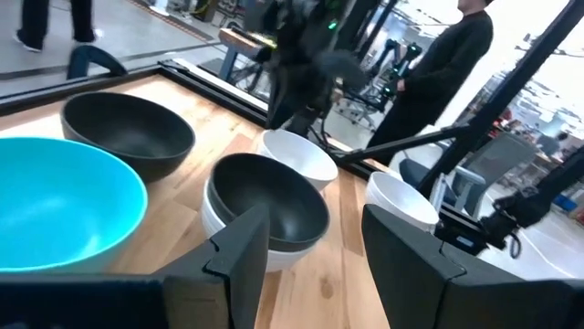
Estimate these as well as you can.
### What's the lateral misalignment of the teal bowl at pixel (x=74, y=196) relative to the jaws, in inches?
9.3 in to the left.

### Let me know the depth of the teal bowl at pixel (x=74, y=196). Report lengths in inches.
Approximately 11.8 in.

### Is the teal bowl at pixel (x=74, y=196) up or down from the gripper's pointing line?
Down.

